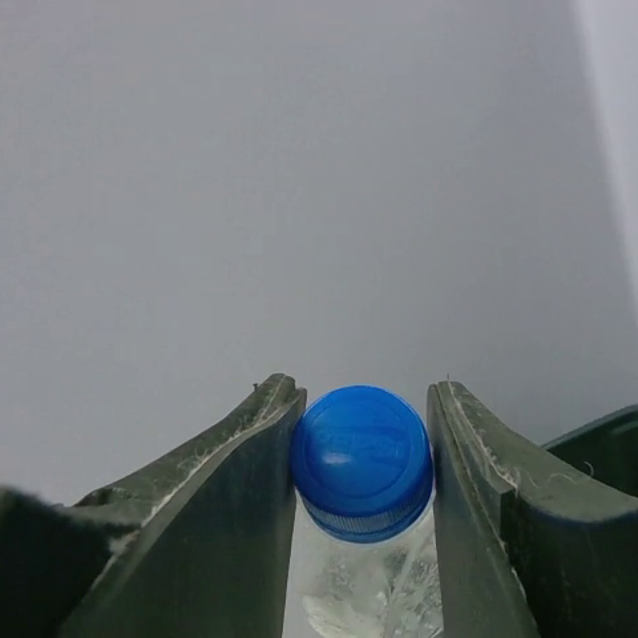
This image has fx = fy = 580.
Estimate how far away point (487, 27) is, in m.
0.579
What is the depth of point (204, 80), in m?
0.533
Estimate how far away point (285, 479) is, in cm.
11.8
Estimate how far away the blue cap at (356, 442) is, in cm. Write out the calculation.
Real size: about 3.3 cm
Edge pixels: (345, 387), (378, 542)
Size in the image = sqrt((378 - 345)^2 + (542 - 387)^2) = 158 px
Depth = focal length * real size / size in the image = 580 * 3.3 / 158 = 12.1 cm
